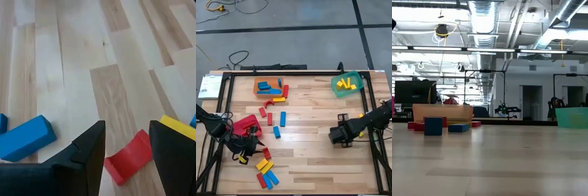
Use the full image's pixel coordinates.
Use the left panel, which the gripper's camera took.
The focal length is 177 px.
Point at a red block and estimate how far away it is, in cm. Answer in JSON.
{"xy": [129, 157], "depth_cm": 20.7}
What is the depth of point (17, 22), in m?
0.351
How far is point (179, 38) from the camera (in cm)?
30.4
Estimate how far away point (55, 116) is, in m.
0.250
